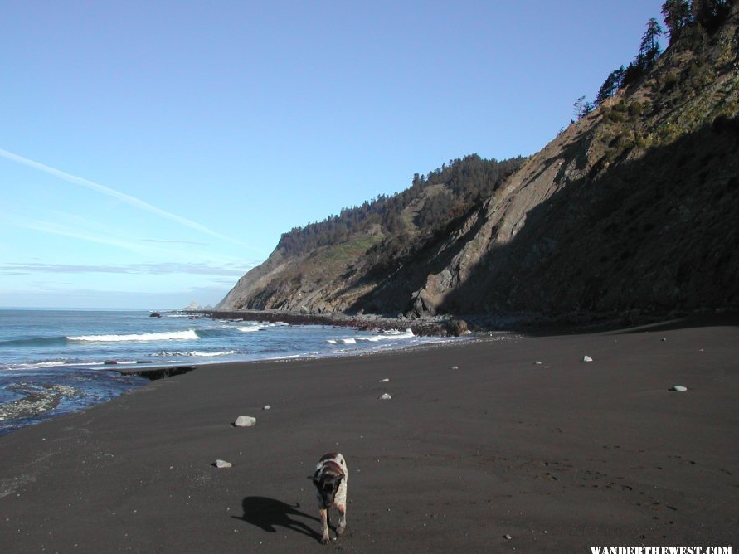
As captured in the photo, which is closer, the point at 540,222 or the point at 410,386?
the point at 410,386

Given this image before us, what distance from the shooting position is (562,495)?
4.46 metres

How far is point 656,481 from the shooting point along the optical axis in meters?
4.61

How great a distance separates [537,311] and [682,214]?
34.3 feet

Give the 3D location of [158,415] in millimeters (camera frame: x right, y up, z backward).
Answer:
(-3810, -2505, -9784)

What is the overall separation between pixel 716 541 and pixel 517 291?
36014 millimetres

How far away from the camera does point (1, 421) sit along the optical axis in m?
9.75

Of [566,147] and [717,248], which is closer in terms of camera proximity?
[717,248]

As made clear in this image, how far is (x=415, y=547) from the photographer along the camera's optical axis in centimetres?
383

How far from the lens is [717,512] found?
3.95 meters

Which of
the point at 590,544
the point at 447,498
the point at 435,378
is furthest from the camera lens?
the point at 435,378

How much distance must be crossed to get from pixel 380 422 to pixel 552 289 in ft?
95.2

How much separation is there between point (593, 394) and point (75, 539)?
696 cm

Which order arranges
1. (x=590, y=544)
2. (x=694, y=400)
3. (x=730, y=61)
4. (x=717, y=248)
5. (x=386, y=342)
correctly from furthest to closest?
(x=730, y=61), (x=386, y=342), (x=717, y=248), (x=694, y=400), (x=590, y=544)

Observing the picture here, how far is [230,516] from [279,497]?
0.51 meters

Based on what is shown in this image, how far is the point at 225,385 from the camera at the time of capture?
1375 centimetres

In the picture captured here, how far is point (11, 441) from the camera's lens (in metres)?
8.02

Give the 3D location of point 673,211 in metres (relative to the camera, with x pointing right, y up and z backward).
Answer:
(15.78, 3.42, -28.25)

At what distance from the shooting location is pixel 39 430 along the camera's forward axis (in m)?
8.76

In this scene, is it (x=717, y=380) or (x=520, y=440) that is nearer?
(x=520, y=440)

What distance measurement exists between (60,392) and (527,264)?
3329cm

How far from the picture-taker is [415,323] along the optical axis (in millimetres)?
44187

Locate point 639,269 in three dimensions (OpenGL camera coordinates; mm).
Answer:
(13090, 379, -26384)
